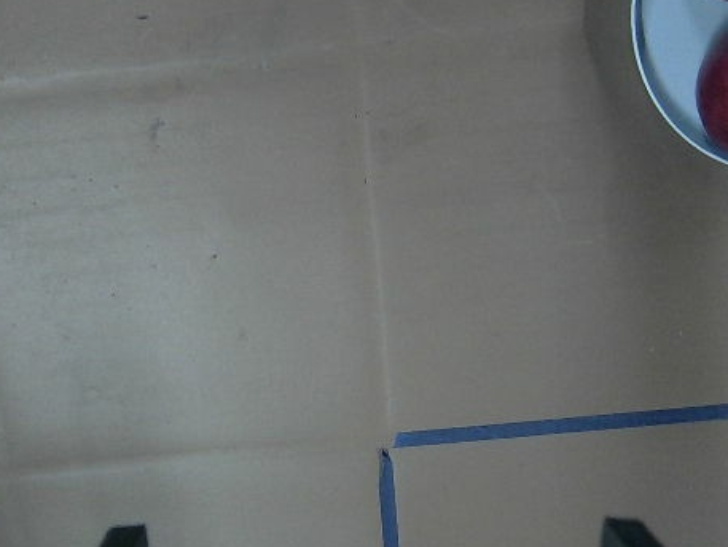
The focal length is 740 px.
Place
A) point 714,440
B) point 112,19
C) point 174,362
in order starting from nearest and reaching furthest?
point 112,19
point 174,362
point 714,440

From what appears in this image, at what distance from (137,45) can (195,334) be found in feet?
0.565

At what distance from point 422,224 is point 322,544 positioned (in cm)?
22.0

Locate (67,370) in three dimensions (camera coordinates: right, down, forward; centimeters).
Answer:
(-18.5, 6.1, 45.0)

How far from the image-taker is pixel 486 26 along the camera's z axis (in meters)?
0.420

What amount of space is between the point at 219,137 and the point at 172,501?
0.770ft

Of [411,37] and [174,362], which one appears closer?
[411,37]

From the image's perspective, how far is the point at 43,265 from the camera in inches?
17.13

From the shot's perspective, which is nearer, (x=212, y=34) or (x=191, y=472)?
(x=212, y=34)

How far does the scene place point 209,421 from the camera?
0.462 m

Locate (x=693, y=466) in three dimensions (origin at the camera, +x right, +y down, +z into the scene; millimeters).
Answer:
(209, 123, 484)

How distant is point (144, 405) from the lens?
45.7 centimetres

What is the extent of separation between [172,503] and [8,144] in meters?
0.245

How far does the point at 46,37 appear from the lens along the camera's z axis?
40.8 cm

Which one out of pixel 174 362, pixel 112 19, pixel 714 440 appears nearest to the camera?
pixel 112 19

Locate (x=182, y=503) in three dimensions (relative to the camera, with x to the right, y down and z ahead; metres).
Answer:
(-0.118, 0.149, 0.473)

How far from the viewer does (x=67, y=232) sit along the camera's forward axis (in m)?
0.432

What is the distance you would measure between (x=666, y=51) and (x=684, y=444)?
0.789ft

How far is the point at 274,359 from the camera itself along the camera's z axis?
1.492 feet

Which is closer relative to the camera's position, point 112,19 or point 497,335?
point 112,19

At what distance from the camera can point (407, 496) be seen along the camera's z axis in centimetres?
47.9

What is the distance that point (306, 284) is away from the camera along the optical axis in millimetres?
446

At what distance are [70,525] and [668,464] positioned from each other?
0.387 meters
